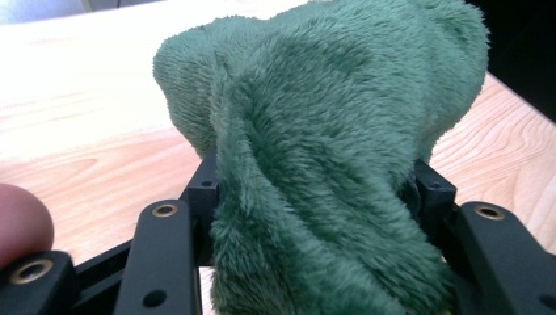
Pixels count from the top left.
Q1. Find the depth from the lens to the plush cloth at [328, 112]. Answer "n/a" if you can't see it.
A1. The camera sees the plush cloth at [328, 112] at a depth of 7.2 centimetres.

